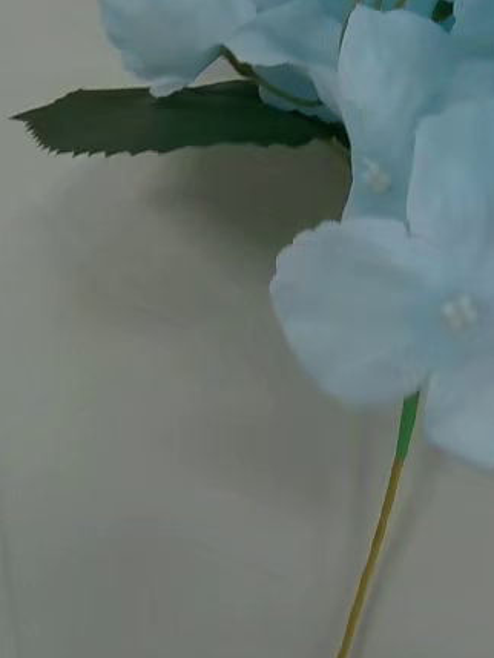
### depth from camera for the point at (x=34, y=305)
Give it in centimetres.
23.5 cm.

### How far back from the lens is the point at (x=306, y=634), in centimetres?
19.9 cm.

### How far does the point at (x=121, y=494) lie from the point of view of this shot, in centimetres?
22.4 cm.

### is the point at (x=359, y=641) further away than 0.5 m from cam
No.

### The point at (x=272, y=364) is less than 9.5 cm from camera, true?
No.

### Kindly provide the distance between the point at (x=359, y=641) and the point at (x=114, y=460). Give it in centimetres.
10.9 cm.

